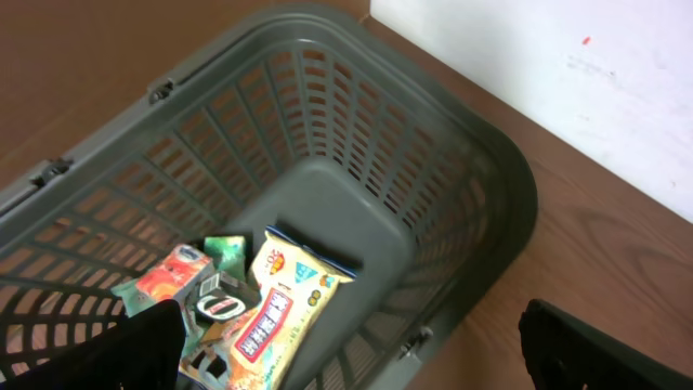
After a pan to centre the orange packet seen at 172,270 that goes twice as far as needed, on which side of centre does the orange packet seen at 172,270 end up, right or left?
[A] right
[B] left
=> [A] right
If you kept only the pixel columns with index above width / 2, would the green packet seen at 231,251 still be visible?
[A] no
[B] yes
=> [A] no
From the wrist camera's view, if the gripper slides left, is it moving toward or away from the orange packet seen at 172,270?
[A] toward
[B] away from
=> [A] toward
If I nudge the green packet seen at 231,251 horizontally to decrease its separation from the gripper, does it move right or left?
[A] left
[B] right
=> [B] right
